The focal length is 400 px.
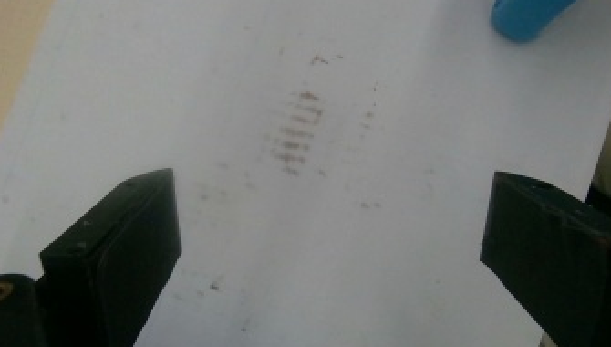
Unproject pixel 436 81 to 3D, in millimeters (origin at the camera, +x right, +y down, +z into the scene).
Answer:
(111, -79, 339)

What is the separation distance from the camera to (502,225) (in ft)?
0.30

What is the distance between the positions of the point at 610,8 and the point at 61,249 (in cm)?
42.8

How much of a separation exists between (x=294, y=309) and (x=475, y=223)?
0.539 ft

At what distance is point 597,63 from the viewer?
332 millimetres

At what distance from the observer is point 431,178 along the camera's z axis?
33.3cm

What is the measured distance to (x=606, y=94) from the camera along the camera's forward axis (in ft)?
1.08

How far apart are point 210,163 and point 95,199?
113mm

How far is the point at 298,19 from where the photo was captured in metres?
0.35

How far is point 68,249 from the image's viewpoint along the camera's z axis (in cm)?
6.2

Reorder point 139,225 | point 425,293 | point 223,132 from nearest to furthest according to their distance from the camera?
1. point 139,225
2. point 425,293
3. point 223,132

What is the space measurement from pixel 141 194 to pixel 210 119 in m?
0.28

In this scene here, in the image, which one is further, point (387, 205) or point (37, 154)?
point (37, 154)

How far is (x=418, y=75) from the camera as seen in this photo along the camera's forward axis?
1.116ft

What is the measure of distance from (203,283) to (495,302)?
9.46 inches

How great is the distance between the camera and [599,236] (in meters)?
0.07

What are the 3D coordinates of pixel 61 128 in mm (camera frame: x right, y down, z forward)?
(-230, -42, 362)

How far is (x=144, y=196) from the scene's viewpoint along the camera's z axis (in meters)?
0.08

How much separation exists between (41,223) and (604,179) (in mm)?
625

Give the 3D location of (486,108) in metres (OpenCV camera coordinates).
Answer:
(0.151, -0.054, 0.334)

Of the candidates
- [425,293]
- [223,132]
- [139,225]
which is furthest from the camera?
[223,132]

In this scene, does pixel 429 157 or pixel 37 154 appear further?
pixel 37 154
